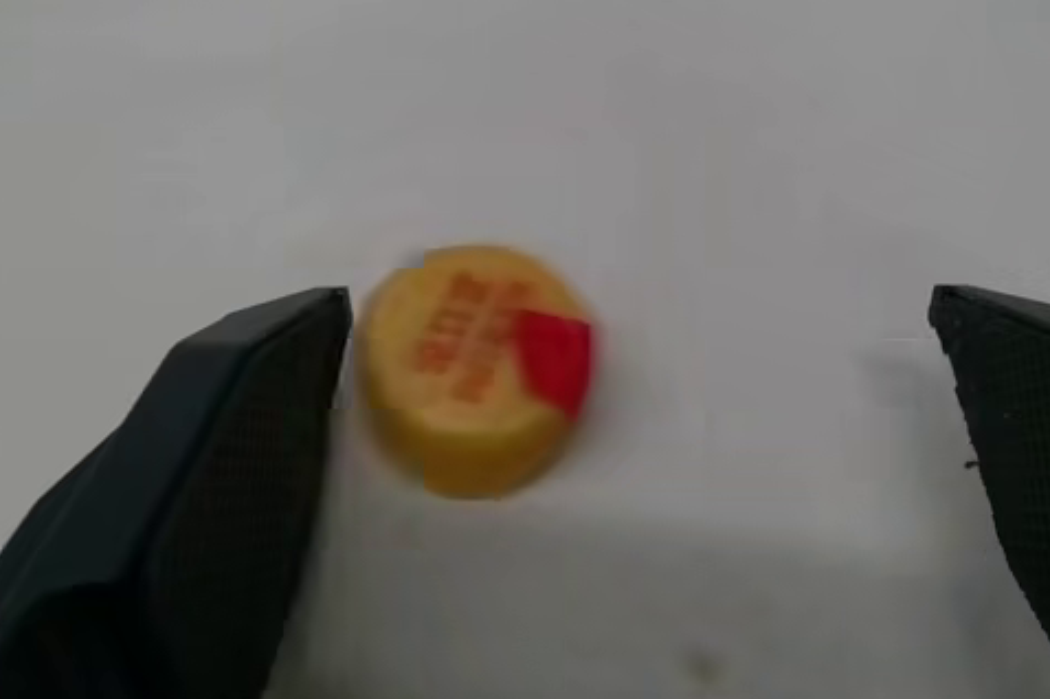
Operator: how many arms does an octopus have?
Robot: an octopus has eight arms.
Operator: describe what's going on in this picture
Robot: a round yellow object with reddish printing and a bright red patch sits on a plain pale grey surface. two dark gripper fingers come in from the left and right, with the left one right next to the object. the picture is a bit dim and blurry.
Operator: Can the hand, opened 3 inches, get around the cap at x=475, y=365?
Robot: Yes.
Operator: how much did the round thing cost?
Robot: can't tell from the photo
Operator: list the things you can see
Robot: round yellow cap-like object, two black gripper fingers, pale grey surface
